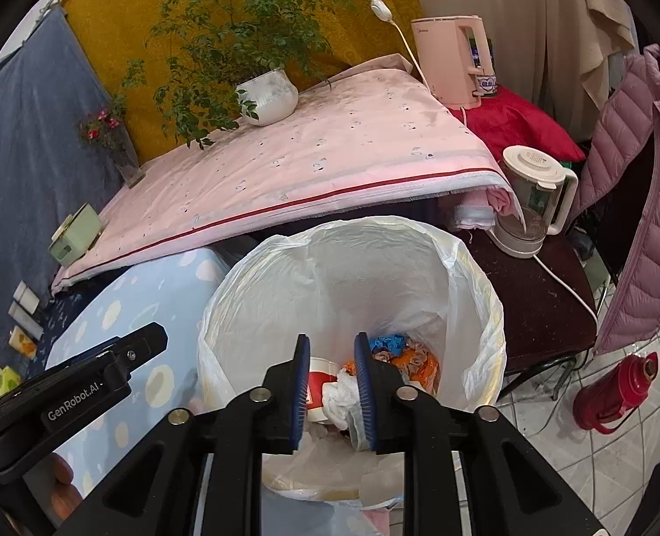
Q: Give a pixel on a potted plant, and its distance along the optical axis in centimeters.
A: 268,95, 54.7 centimeters
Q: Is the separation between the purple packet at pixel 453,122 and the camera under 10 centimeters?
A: I can't see the purple packet here.
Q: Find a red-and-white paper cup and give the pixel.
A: 318,387
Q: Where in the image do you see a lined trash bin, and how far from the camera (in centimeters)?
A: 355,289, 32.9 centimeters
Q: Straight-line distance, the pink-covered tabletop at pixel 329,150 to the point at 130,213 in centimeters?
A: Close to 60.1 centimeters.
